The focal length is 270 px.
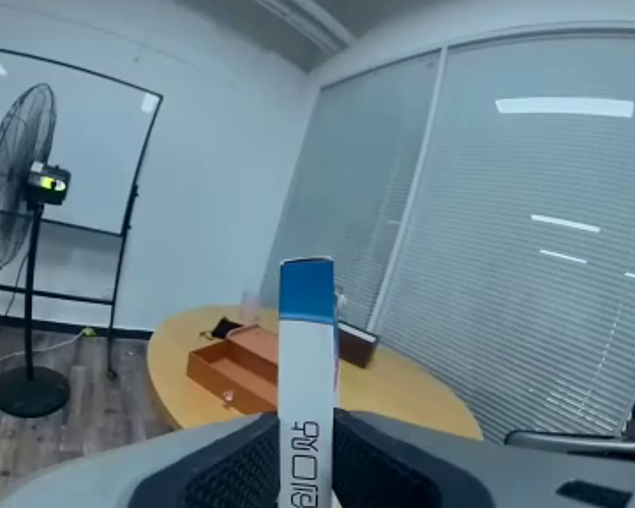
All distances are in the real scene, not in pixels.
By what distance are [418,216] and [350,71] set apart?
1337 millimetres

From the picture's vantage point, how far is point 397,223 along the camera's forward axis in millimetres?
1302

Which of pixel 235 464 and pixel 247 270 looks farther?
pixel 247 270

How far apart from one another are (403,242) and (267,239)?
1.21 m

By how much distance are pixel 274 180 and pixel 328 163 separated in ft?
1.76

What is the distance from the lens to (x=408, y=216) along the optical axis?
1251mm

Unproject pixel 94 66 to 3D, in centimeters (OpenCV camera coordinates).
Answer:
(-142.2, -129.1, 123.6)

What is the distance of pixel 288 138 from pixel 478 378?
2093mm

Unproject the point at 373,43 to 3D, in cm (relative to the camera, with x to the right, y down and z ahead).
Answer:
(42.7, -155.4, 170.9)

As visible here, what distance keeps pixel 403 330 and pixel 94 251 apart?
1.86m

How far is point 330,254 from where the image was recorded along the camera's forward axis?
5.245 feet

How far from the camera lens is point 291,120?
2.15 metres

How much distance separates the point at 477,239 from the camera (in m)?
1.00

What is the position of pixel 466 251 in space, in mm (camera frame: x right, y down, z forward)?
(606, -18, 1026)

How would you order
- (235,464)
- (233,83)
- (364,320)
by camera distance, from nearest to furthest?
(235,464)
(364,320)
(233,83)

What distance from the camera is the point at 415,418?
0.57 meters

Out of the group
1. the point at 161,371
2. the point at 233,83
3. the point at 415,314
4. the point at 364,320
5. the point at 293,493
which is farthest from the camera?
the point at 233,83

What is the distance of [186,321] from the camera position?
730mm

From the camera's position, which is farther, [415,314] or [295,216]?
[295,216]

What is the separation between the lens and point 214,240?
191.1cm

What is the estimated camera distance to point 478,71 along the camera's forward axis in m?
1.11

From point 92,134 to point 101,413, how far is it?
1510mm

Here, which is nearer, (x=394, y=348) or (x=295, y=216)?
(x=394, y=348)
